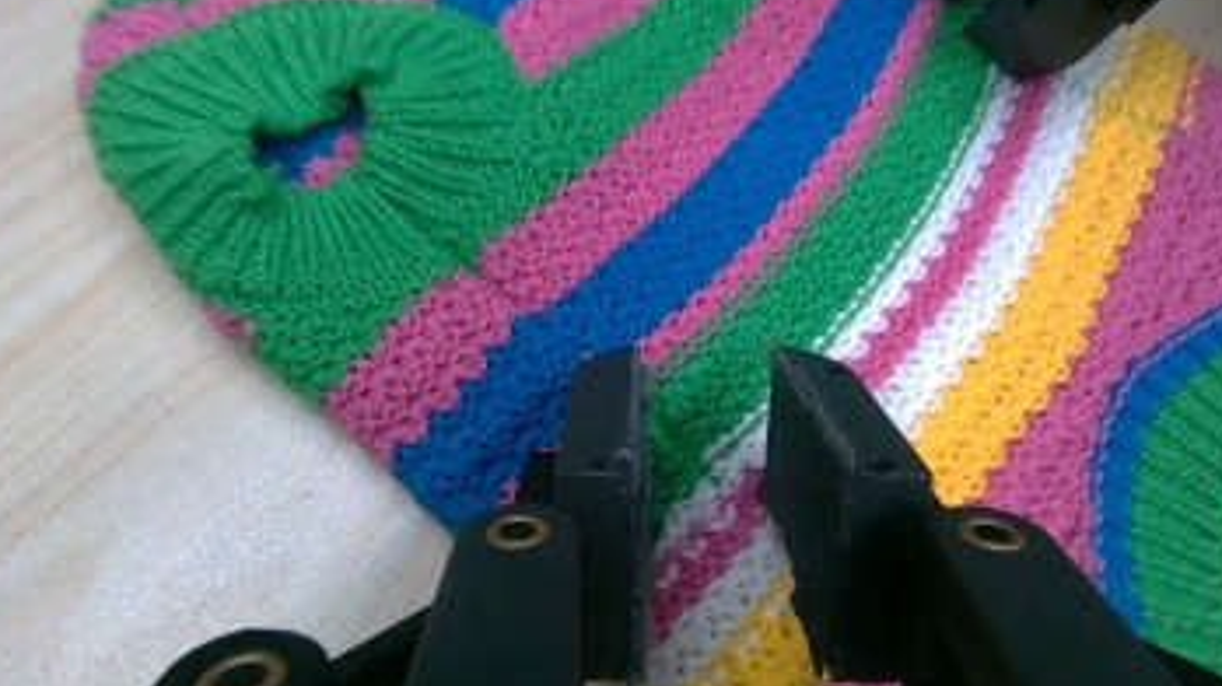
### If this image were projected onto a see-through screen, is the green ribbing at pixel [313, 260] on the left or right for viewers behind the screen?
a. right
b. left
a.

### Sliding the camera sideways to get the green ribbing out of the shot quickest, which way should it move, right or left?
a. left
b. right
b.

